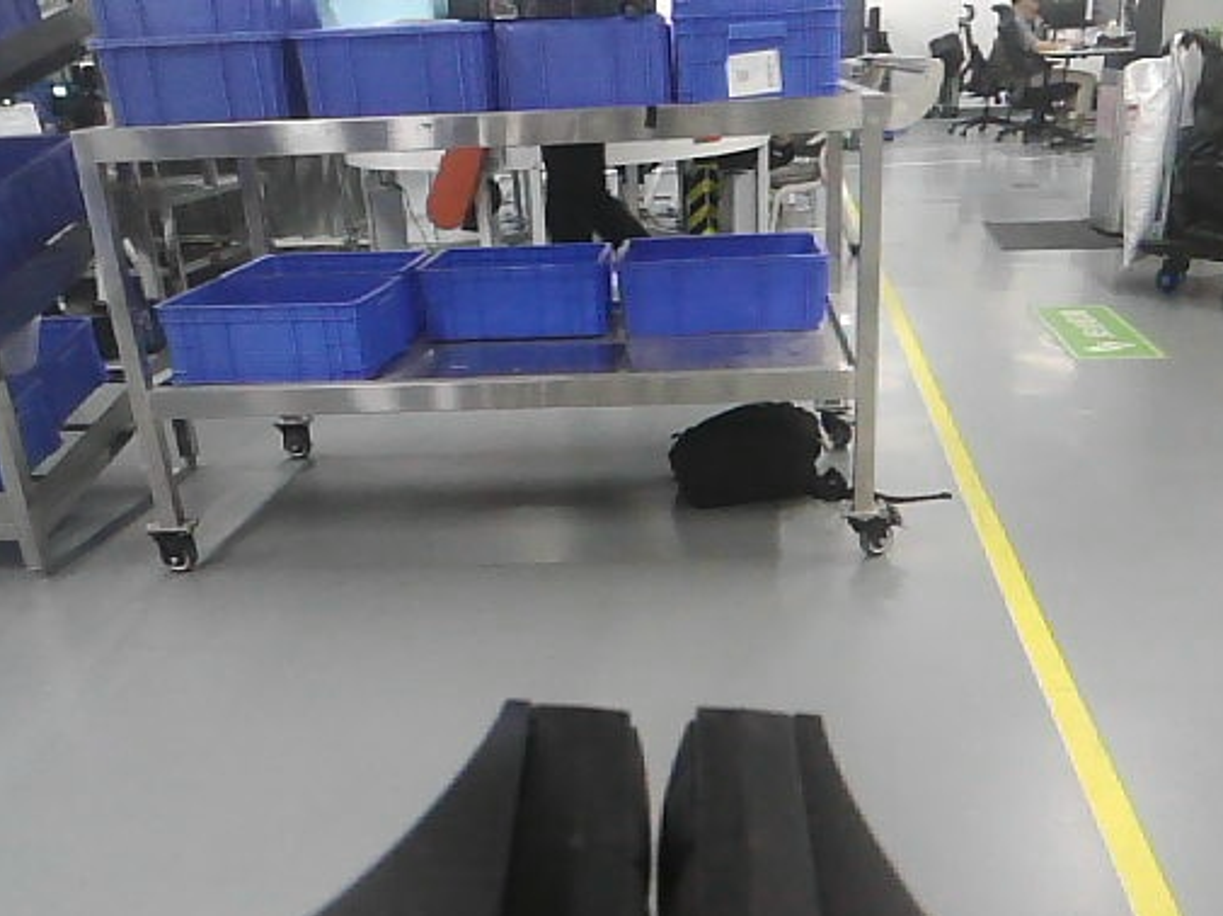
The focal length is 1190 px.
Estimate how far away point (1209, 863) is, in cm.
153.2
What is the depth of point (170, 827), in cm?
168.0
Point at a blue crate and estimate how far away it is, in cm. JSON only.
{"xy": [294, 316], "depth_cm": 225.3}
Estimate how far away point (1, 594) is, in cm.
237.2
